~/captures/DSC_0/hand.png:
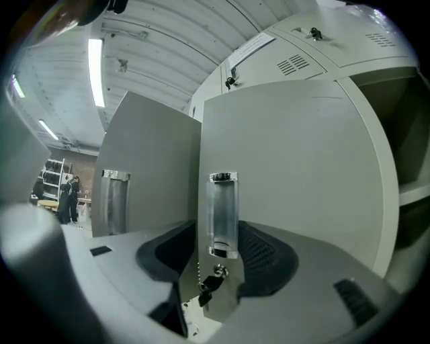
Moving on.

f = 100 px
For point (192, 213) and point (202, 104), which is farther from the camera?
point (202, 104)
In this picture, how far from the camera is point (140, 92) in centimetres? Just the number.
130.1
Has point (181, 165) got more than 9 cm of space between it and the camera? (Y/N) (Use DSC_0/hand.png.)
Y
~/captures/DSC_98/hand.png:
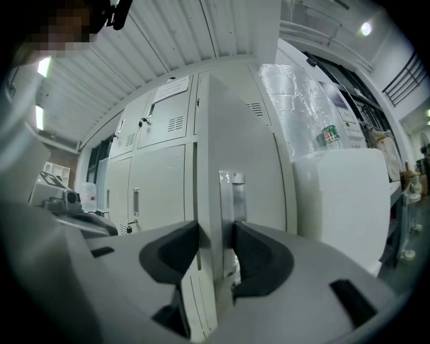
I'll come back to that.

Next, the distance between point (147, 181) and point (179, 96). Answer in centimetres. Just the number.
40.8
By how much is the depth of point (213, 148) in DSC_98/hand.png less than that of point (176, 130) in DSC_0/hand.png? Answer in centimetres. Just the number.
8.0
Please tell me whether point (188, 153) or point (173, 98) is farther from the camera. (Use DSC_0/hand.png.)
point (173, 98)
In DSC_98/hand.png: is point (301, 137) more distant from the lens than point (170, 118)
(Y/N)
N
